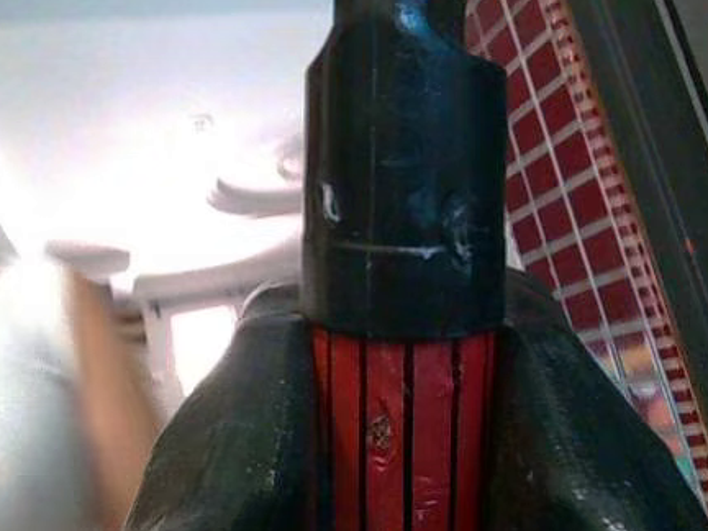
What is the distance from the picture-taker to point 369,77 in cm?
6.6

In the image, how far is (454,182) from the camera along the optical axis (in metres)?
0.068

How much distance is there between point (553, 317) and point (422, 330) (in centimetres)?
1.6

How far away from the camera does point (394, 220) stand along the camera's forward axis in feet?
0.221

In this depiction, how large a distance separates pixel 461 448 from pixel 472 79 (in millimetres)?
39

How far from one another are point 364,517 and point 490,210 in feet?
0.120

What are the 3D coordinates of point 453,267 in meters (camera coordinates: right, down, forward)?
(0.010, 0.000, 0.069)

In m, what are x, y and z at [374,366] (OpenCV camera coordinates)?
(0.002, 0.011, 0.070)

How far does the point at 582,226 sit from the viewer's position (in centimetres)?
71.0

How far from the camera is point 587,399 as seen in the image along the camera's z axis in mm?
64

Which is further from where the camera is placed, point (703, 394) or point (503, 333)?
point (703, 394)

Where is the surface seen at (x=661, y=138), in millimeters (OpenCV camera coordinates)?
(304, -126, 661)

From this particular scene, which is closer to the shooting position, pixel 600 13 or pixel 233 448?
pixel 233 448

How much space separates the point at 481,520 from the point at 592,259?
675 mm

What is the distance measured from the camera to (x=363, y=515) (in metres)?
0.074

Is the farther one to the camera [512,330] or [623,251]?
[623,251]

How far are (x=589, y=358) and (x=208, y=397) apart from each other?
39 mm

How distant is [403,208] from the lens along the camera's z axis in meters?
0.067

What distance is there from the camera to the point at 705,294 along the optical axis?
64.5 cm

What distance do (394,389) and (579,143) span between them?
0.684m

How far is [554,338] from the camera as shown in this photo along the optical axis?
0.071 m
